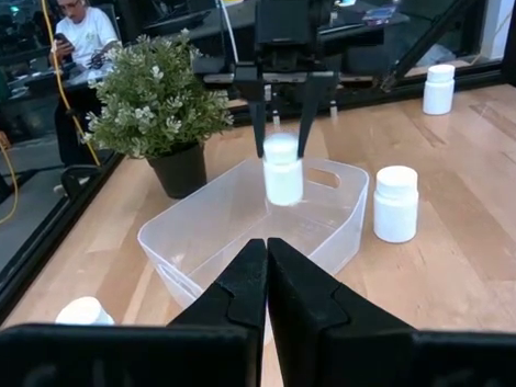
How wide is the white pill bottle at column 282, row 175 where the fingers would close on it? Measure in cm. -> 3.9
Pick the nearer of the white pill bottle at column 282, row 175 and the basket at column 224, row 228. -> white pill bottle
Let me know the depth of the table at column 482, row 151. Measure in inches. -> 18.0
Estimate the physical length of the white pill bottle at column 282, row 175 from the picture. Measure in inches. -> 3.1
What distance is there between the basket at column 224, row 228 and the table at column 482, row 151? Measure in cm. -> 35.1
